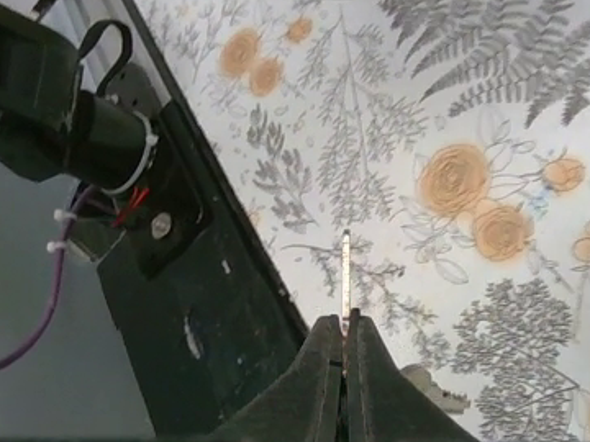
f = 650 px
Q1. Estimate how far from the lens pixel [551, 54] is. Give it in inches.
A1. 12.3

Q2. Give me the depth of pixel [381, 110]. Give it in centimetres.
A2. 37.3

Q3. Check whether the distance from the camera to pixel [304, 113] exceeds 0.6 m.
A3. No

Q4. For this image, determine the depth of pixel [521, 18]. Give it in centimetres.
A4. 33.0

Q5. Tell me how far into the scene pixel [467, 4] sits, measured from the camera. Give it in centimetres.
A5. 35.6

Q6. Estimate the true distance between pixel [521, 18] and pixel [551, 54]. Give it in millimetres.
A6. 30

